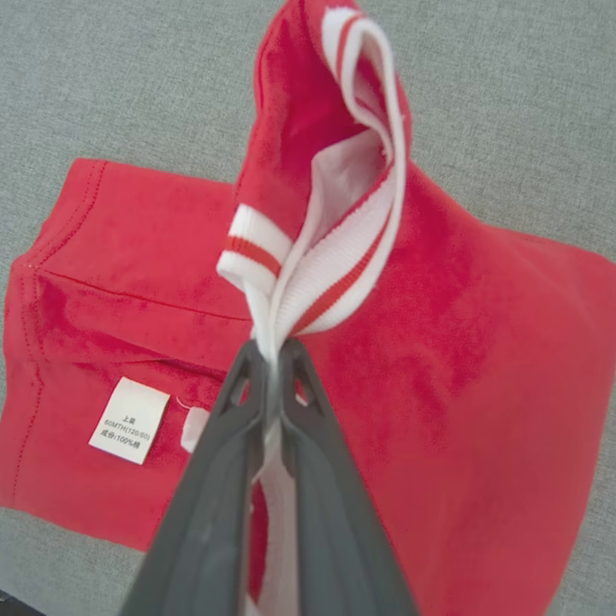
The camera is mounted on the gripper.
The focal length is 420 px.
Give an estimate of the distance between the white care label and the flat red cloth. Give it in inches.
6.0in
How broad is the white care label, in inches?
1.0in
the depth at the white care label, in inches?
7.1in
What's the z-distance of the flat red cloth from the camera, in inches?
6.4in
